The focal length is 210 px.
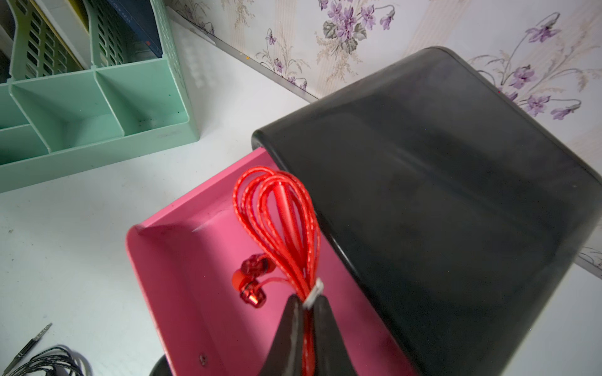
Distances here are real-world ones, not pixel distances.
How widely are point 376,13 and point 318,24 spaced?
9.1 cm

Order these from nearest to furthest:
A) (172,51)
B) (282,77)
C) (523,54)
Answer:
(523,54) → (172,51) → (282,77)

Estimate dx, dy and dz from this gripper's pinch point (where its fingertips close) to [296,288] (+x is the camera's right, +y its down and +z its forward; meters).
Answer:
(-0.003, -0.013, -0.011)

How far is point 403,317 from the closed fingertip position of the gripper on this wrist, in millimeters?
48

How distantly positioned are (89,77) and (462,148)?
0.396m

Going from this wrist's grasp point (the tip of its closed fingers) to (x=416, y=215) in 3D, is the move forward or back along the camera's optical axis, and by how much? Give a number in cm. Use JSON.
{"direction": "forward", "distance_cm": 2.5}

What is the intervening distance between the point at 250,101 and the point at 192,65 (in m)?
0.132

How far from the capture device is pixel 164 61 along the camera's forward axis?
27.1cm

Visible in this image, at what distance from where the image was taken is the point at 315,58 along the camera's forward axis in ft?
1.198

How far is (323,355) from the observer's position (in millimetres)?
65

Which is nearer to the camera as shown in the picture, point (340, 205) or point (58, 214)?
point (340, 205)

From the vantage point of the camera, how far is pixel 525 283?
4.57 inches

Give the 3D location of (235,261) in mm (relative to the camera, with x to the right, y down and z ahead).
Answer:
(-48, 51, 153)

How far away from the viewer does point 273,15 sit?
0.352 metres

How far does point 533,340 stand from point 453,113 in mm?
330

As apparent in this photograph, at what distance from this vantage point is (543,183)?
14.2 centimetres

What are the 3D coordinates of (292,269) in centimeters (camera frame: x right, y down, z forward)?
(-0.4, 3.2, 8.7)

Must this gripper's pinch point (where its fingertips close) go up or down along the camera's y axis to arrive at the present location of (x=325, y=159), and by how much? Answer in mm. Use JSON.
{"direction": "up", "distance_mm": 66}

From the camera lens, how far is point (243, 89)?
382 millimetres

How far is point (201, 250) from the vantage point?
153 millimetres

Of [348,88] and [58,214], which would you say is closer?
[348,88]

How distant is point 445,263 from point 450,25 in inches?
10.74

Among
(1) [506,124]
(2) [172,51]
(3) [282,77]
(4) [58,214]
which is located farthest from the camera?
(3) [282,77]

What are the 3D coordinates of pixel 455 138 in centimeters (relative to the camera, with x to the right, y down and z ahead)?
(10.7, -3.1, 14.7)

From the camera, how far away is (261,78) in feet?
1.302

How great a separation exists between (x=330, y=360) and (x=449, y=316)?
0.076 meters

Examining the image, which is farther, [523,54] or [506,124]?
[523,54]
